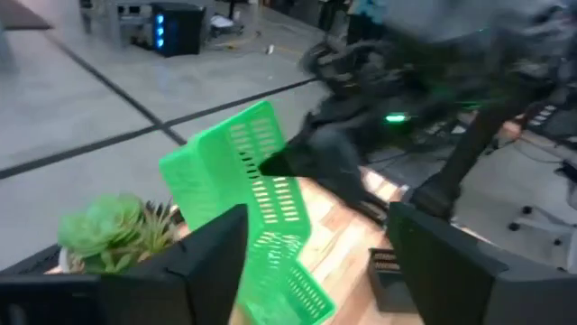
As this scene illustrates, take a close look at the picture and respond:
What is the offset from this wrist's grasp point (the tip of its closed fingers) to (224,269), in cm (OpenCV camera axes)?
(-2.8, 0.9, -3.0)

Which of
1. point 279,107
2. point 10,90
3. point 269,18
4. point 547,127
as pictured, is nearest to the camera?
point 547,127

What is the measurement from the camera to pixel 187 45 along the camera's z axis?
345.0cm

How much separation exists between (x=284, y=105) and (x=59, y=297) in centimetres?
319.7

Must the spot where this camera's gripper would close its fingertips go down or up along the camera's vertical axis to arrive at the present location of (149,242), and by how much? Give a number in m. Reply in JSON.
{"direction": "down", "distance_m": 0.073}

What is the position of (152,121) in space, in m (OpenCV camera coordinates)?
(-1.107, -0.351, 2.322)

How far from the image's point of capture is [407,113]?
222 millimetres

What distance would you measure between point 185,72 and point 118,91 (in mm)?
807

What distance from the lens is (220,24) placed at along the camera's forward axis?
4389mm

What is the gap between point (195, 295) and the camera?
6.1cm

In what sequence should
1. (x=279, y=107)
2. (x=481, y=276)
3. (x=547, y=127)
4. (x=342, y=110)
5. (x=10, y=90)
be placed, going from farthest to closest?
(x=279, y=107)
(x=10, y=90)
(x=547, y=127)
(x=342, y=110)
(x=481, y=276)

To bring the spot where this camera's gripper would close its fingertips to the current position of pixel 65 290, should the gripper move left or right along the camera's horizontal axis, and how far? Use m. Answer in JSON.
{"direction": "left", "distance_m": 0.038}

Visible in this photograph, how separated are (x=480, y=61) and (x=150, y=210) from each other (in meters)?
0.376

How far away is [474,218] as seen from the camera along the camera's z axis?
7.211ft

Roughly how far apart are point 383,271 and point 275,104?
2707 mm

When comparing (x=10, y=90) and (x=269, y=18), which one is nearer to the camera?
(x=10, y=90)

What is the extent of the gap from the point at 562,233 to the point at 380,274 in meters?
2.478

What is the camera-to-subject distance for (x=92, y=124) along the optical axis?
2105 mm

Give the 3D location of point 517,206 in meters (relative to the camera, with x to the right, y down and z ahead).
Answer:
(1.938, 0.349, 2.470)

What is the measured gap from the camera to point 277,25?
18.417ft

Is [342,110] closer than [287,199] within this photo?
Yes

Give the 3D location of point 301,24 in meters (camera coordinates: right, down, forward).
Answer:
(0.193, -2.650, 5.488)

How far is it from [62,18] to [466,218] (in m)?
4.754

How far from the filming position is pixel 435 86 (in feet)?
0.683

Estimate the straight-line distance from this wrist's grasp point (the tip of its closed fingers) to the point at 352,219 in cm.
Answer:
61.3

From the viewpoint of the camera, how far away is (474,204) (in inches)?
92.34

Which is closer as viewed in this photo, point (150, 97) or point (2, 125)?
point (2, 125)
